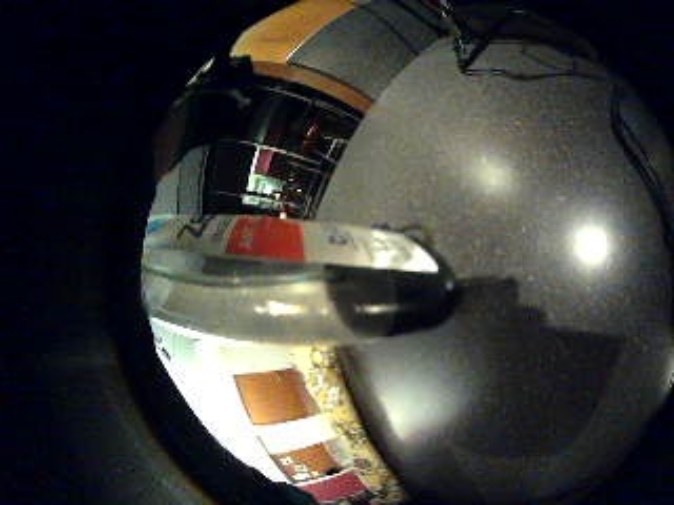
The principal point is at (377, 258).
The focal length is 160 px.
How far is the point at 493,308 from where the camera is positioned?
3.06 inches

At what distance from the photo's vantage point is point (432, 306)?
2.68 inches

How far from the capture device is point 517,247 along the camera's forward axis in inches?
2.80

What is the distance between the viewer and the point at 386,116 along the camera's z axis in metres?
0.184

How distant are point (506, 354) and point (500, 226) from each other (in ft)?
0.254

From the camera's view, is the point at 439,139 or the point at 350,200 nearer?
the point at 439,139

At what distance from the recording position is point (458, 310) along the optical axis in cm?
9.7

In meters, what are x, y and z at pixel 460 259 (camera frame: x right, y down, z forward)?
(0.055, 0.001, 0.099)

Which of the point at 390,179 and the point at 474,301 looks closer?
the point at 474,301

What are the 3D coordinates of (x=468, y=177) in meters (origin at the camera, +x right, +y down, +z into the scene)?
(0.065, -0.057, 0.095)

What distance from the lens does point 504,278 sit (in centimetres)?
7.5

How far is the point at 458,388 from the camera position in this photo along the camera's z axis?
85mm

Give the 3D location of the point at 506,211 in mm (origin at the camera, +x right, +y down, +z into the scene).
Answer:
(78, -28, 76)

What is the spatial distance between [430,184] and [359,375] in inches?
9.25

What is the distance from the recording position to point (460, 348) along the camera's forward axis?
0.298 feet

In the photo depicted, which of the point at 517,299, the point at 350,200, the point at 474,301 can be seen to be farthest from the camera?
the point at 350,200

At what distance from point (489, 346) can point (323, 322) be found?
0.318 ft

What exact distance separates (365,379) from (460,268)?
0.577 ft

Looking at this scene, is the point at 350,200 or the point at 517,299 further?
the point at 350,200

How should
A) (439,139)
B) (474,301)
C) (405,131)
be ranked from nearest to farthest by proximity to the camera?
(474,301) → (439,139) → (405,131)

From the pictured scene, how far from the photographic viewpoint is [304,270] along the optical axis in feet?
0.138

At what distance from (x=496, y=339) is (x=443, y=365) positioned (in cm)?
4.5

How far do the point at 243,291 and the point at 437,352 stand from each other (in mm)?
124
